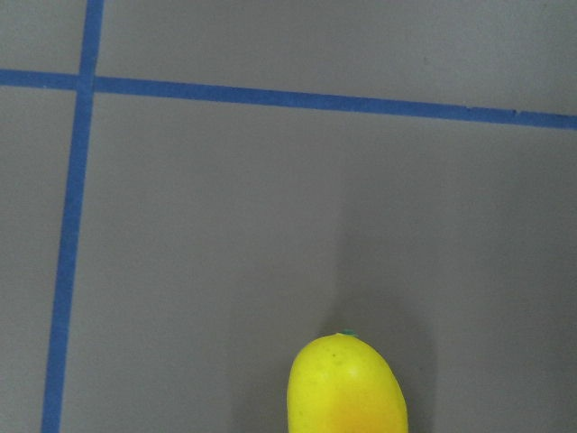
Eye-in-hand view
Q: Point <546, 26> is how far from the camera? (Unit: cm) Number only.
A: 27.4
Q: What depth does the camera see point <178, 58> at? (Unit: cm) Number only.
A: 25.1
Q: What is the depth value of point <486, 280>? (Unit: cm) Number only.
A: 25.7
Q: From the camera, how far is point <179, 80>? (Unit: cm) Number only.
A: 25.0
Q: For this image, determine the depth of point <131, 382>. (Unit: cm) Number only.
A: 23.4
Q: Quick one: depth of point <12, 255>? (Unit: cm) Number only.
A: 23.4
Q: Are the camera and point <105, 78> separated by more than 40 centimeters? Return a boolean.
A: False
